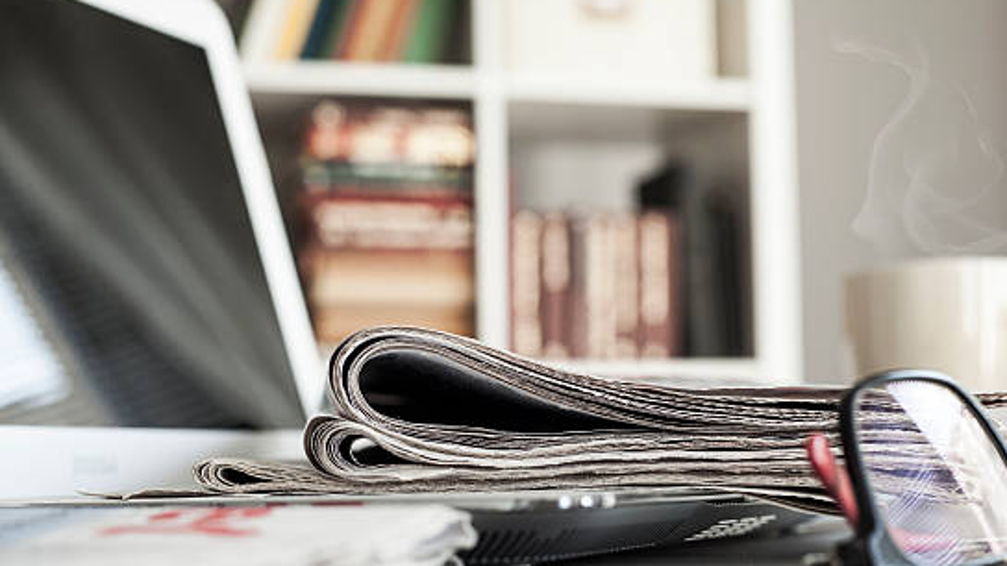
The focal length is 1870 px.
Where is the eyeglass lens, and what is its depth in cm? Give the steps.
Location: (937, 476)
Opposite edges: (878, 387), (993, 555)
Apparent size = sqrt((993 - 878)^2 + (555 - 387)^2) = 204 px
Actual size ≈ 5.5 cm
Distance = focal length * actual size / apparent size = 1870 * 5.5 / 204 = 50.4 cm
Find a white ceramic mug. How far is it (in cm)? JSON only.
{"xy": [963, 322], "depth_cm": 81.3}
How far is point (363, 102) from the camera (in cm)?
102.7
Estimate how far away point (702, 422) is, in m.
0.51
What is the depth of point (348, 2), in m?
1.02
